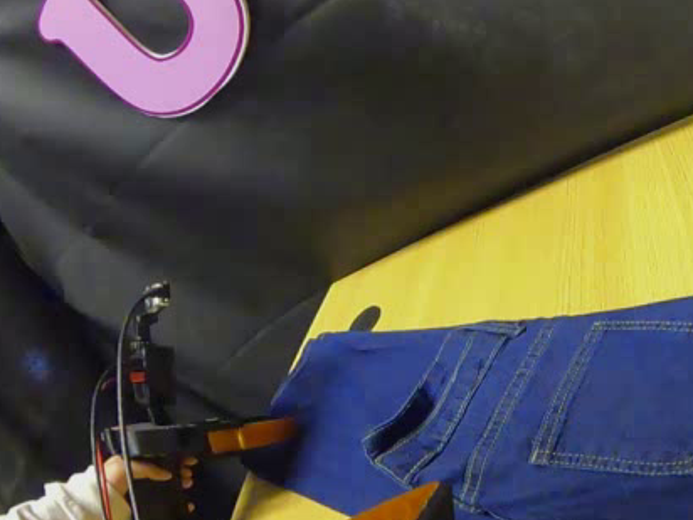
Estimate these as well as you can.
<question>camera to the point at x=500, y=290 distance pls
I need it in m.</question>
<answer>0.501 metres</answer>
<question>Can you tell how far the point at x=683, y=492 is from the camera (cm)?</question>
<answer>21.4 centimetres</answer>
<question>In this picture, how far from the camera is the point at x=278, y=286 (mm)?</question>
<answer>850 millimetres</answer>
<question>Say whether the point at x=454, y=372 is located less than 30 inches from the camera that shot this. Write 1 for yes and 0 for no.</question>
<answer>1</answer>
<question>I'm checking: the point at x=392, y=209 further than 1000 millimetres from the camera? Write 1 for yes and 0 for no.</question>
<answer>0</answer>
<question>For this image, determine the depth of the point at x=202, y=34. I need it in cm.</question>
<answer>56.7 centimetres</answer>
